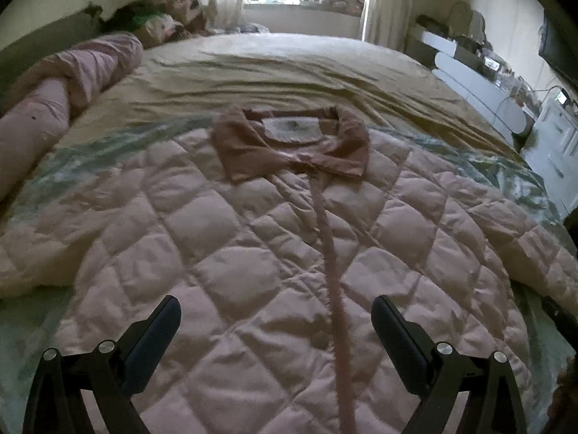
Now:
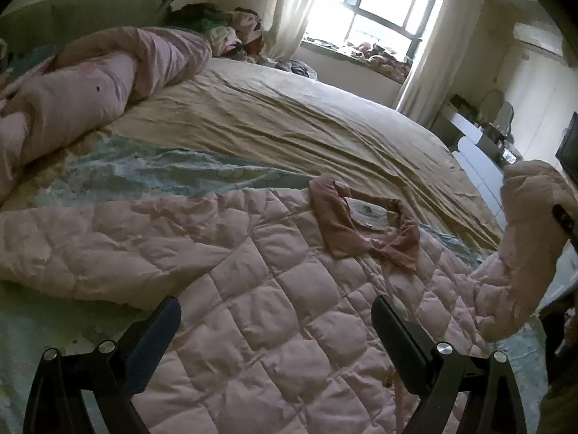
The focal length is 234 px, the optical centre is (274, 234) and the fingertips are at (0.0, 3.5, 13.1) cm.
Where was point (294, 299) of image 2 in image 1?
[179, 241]
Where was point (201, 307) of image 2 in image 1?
[89, 270]
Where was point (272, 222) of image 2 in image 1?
[166, 168]
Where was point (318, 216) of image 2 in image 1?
[218, 145]
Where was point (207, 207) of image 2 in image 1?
[106, 176]
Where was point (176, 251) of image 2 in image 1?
[79, 225]
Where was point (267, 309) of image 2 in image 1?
[146, 258]
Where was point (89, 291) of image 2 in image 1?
[27, 281]
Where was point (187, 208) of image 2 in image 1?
[91, 184]
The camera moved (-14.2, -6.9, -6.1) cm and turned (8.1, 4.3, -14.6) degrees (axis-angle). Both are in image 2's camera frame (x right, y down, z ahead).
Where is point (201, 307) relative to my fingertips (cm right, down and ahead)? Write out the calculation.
Match in image 1: (89, 270)
Lens distortion: too large to triangulate
Depth ≈ 23.8 cm
Right of the camera ≈ -8.0 cm
Down from the camera ≈ 7.9 cm
From the fingertips = (right, down, depth) − fingertips = (-8.0, 7.9, 23.8) − (0.0, 3.5, 13.1) = (-8.0, 4.4, 10.7) cm
Between the fingers? no
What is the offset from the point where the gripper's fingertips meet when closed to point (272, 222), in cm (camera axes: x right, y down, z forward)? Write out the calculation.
Match in image 1: (166, 168)
Lens distortion: too large to triangulate
Depth ≈ 34.7 cm
Right of the camera = (x − centre x) × depth / focal length = (272 − 274) × 34.7 / 234 = -0.3 cm
Down from the camera = (y − centre y) × depth / focal length = (222 − 234) × 34.7 / 234 = -1.8 cm
From the fingertips = (right, down, depth) − fingertips = (-0.3, -1.8, 34.7) − (0.0, 3.5, 13.1) = (-0.3, -5.3, 21.6) cm
Between the fingers? no
